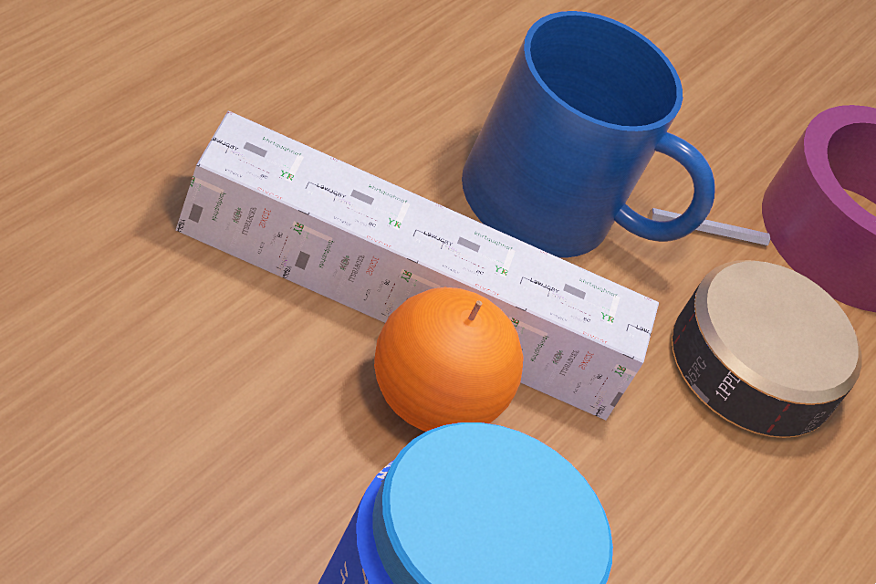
<question>what is distance of the can at (766, 349) to the camera
In inches, please. Return JSON.</question>
<answer>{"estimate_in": 32.1}</answer>
<question>How far is the mug at (571, 155) from where the picture was taken (inches)? Return JSON.</question>
<answer>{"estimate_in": 32.0}</answer>
<question>Quick one: depth of the box at (410, 255) (inches)? Return JSON.</question>
<answer>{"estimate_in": 30.3}</answer>
<question>what is distance between the spot at (434, 367) and the can at (766, 349)
In inches, please. Return JSON.</question>
<answer>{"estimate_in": 6.9}</answer>
<question>I need the actual distance from the mug at (571, 155) to the box at (410, 255), not the on-screen one. In inches, please. Return JSON.</question>
<answer>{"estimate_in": 3.8}</answer>
<question>Can you tell how far the spot at (560, 565) is from the camera (inches)? Return JSON.</question>
<answer>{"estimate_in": 23.0}</answer>
<question>What's the z-distance of the spot at (434, 367) from the camera (inches)? Return JSON.</question>
<answer>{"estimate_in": 28.6}</answer>
<question>Which of the spot at (831, 49) and the spot at (386, 232) is at the front, depth-wise? Return JSON.</question>
<answer>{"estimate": "spot at (386, 232)"}</answer>
